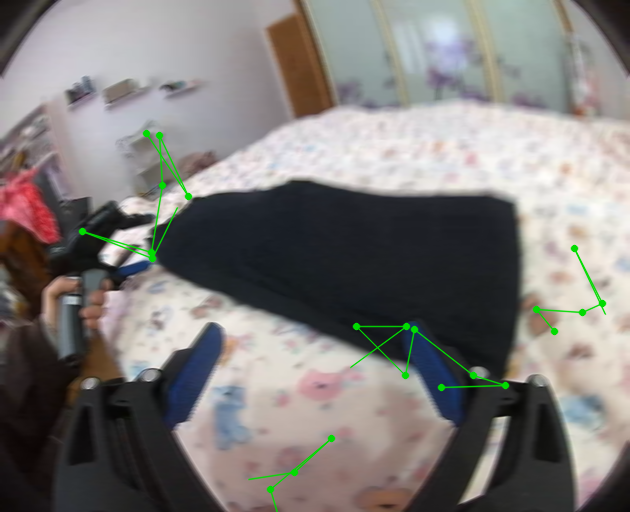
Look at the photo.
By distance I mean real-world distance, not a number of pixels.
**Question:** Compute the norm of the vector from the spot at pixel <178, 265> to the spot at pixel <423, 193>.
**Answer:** 0.388m

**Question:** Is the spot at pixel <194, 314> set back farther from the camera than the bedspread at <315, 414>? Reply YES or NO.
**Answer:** YES

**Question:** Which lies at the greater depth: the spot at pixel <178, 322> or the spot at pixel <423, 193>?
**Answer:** the spot at pixel <423, 193>

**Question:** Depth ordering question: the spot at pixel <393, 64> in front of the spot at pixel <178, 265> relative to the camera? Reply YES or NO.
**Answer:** NO

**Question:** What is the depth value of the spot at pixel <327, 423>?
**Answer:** 0.126m

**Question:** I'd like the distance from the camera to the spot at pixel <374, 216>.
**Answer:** 0.300m

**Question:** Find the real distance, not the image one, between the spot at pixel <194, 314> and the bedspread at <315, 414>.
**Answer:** 0.175m

